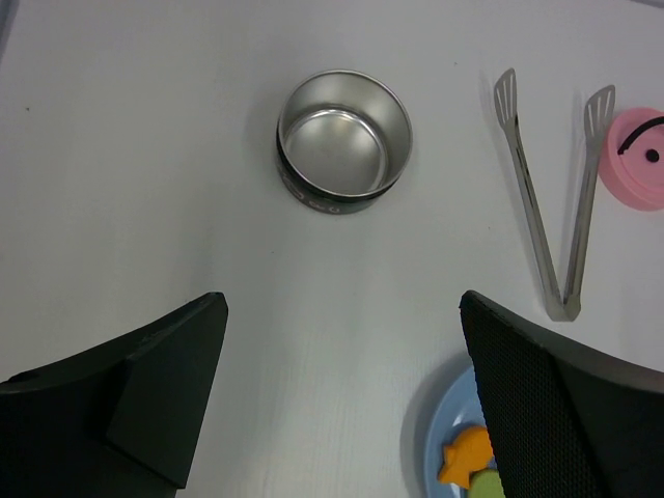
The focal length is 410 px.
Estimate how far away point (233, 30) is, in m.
0.421
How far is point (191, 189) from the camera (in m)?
0.380
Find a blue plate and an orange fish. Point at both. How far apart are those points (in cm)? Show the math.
Blue plate: pixel (460, 409), depth ≈ 37.5 cm
Orange fish: pixel (469, 455), depth ≈ 35.7 cm
Gap in the image plane ≈ 3.5 cm
Depth gap = 37.5 − 35.7 = 1.8 cm
Straight-line distance = √(gap in the image plane² + depth gap²) = √(3.5² + 1.8²) = 3.9 cm
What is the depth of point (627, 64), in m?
0.510
